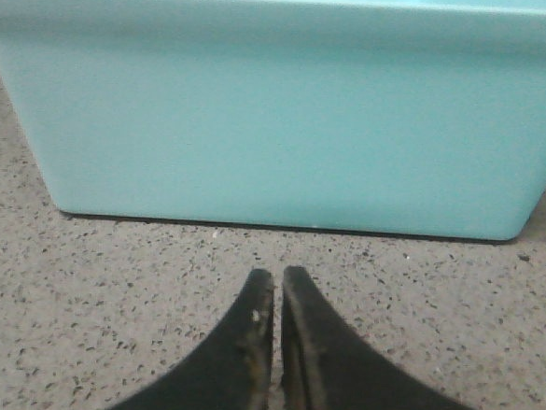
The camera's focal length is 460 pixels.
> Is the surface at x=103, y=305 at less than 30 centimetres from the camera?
Yes.
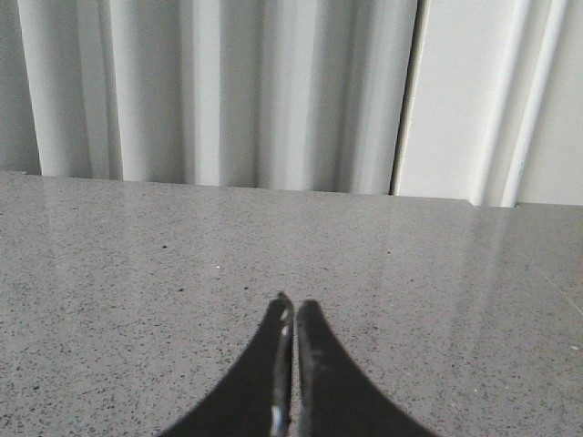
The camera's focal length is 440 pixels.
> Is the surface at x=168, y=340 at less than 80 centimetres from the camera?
Yes.
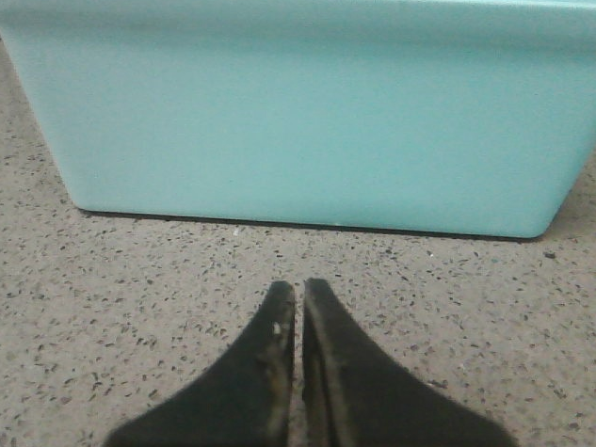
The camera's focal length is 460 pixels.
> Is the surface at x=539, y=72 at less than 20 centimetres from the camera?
Yes.
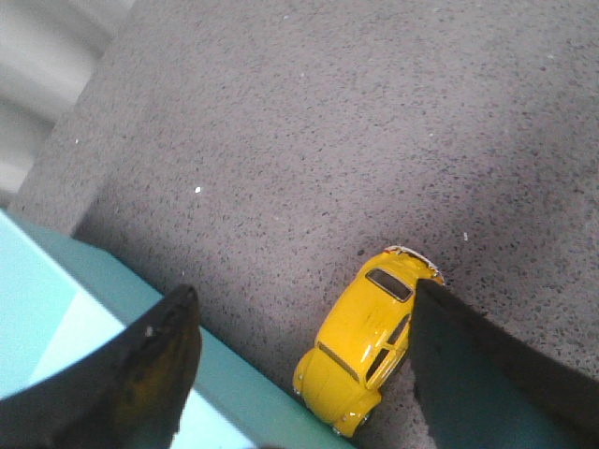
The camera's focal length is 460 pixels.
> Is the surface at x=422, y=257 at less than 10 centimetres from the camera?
No.
